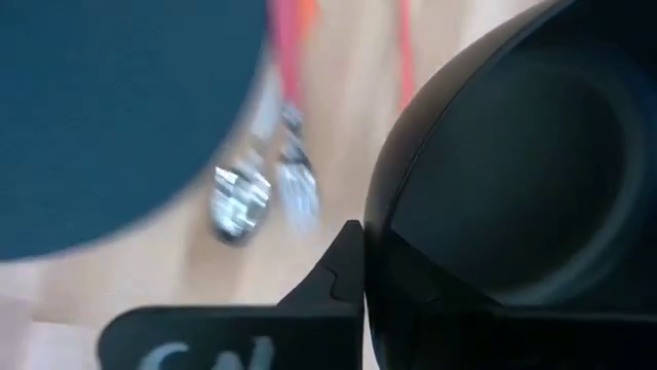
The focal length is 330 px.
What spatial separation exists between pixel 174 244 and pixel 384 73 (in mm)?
233

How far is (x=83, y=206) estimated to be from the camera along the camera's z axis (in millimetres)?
238

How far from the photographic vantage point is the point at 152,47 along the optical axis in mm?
245

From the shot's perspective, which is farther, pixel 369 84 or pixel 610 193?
pixel 369 84

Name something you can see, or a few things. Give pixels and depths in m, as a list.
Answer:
- spoon (239,200): 0.274 m
- fork (299,185): 0.288 m

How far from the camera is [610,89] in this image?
0.126 metres

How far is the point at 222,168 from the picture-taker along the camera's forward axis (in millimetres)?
268

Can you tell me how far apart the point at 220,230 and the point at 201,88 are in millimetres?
114

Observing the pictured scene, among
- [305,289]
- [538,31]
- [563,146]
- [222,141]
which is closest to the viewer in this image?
[305,289]

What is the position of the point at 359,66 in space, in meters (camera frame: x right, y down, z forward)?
(0.029, -0.103, 0.297)

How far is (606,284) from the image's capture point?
14.1 centimetres

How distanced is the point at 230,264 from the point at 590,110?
0.255m

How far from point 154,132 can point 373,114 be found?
0.183 m

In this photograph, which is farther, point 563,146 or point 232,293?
point 232,293

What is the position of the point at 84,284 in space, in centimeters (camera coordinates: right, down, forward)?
(-18.2, 7.7, 24.6)

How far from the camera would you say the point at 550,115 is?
127 mm

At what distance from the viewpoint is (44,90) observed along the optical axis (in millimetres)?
226

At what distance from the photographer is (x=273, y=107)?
0.276 metres
